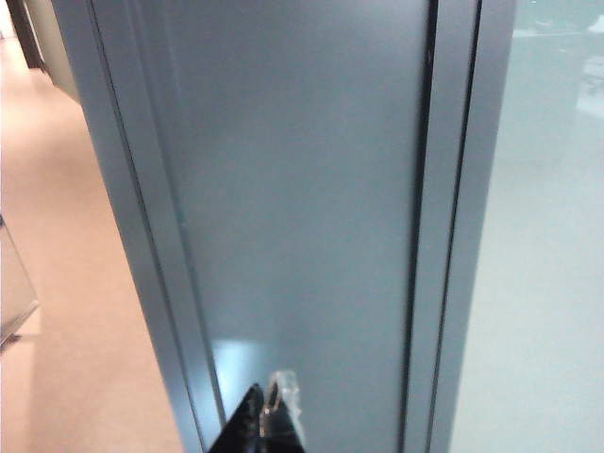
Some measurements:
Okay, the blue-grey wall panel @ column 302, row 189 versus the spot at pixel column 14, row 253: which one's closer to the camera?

blue-grey wall panel @ column 302, row 189

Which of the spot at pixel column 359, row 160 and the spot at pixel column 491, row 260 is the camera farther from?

spot at pixel column 491, row 260

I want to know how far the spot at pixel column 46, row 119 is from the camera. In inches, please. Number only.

170.7

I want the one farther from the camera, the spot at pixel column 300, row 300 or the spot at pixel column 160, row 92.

spot at pixel column 300, row 300

